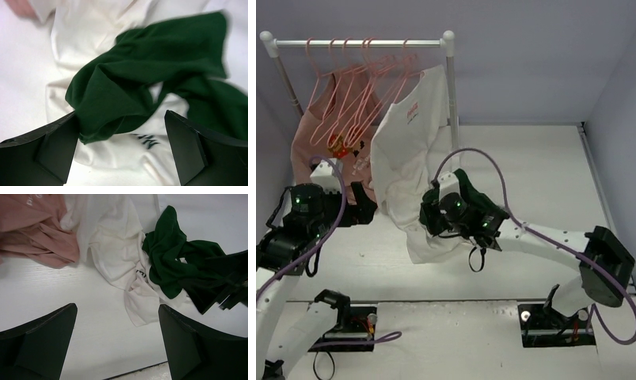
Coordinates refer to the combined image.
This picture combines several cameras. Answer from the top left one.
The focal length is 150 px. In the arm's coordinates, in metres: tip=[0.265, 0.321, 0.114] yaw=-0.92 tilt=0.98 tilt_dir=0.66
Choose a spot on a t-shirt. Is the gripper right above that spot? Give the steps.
T-shirt: pixel (147, 77)
Where the gripper would land: (122, 113)
Gap right in the picture ≈ 0.028 m
Gap up in the picture ≈ 0.040 m
Picture right, in the arm's axes = (cos(yaw), sin(yaw)) = (cos(-0.92), sin(-0.92)) = (0.606, -0.796)
Picture up, in the arm's axes = (-sin(yaw), cos(yaw)) = (0.796, 0.606)
Move = gap right * picture right + gap up * picture up = 0.028 * (0.606, -0.796) + 0.040 * (0.796, 0.606) = (0.049, 0.002) m
Target = tip + move = (0.265, 0.321) + (0.049, 0.002) = (0.314, 0.323) m
Length of the move = sqrt(0.049^2 + 0.002^2) = 0.049 m
Lined up (within 0.02 m)? 0.049 >= 0.02, so no
